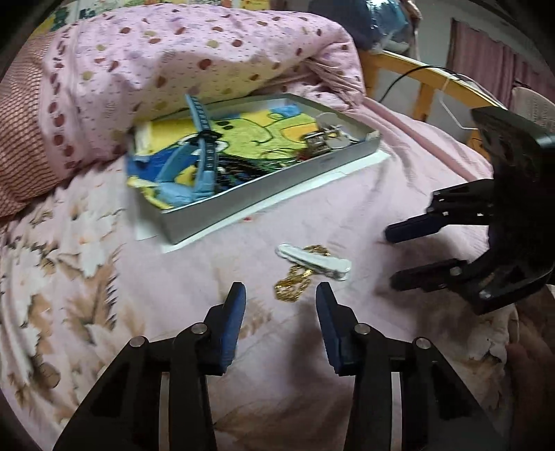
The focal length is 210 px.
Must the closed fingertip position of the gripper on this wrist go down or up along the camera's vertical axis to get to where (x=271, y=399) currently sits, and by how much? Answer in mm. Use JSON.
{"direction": "down", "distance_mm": 55}

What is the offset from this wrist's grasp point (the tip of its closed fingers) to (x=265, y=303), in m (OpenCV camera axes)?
(-0.008, 0.010, 0.003)

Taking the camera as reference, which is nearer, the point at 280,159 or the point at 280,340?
the point at 280,340

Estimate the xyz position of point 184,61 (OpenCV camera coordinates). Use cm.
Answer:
(-12.7, -23.2, 19.5)

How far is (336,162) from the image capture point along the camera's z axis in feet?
0.82

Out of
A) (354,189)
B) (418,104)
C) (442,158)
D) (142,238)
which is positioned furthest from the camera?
(418,104)

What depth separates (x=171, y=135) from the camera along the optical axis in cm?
28.9

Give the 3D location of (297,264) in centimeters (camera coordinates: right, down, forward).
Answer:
(1.4, 2.3, 15.8)

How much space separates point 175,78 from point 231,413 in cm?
35.9

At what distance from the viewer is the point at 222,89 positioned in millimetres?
284

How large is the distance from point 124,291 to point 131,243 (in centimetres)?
4.8

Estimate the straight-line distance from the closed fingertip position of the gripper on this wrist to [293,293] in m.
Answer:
0.01

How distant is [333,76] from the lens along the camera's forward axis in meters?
0.40

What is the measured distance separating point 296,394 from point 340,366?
0.05 metres

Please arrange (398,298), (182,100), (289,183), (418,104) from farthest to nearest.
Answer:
(418,104)
(182,100)
(289,183)
(398,298)

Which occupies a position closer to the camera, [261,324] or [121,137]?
[261,324]

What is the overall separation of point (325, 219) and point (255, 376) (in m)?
0.14

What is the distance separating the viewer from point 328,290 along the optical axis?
0.364ft

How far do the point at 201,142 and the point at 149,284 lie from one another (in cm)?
11.5

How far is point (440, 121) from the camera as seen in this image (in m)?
0.42

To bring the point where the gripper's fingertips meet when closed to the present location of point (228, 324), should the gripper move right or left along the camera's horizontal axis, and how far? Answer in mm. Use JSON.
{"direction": "left", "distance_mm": 21}

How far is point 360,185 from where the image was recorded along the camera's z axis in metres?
0.24

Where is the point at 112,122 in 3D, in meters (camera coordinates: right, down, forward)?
(-0.226, -0.152, 0.194)

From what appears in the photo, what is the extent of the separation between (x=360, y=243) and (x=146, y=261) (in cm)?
18.0

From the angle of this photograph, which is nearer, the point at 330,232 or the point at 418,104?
the point at 330,232

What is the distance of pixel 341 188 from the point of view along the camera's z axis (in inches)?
9.12

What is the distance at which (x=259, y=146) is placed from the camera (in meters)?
0.28
